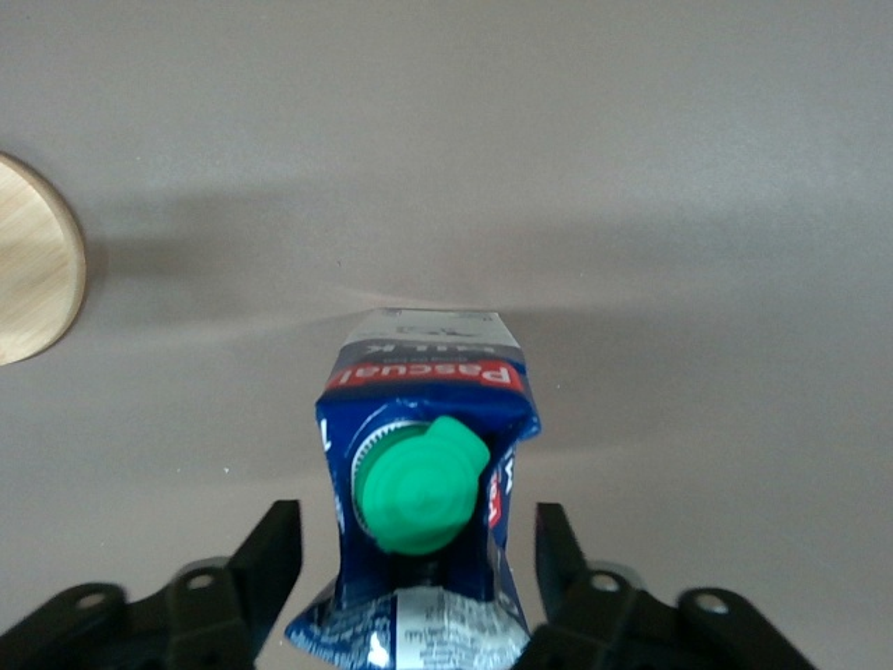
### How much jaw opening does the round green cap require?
0.030 meters.

